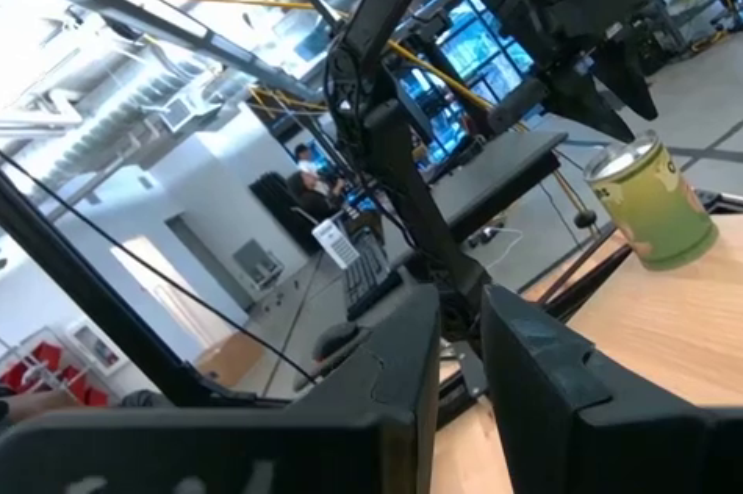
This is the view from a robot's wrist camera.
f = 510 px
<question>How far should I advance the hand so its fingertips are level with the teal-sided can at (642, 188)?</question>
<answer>About 291 mm</answer>
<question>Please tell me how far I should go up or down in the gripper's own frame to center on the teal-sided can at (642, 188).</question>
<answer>Down 66 mm</answer>
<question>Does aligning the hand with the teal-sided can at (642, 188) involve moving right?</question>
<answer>Yes</answer>
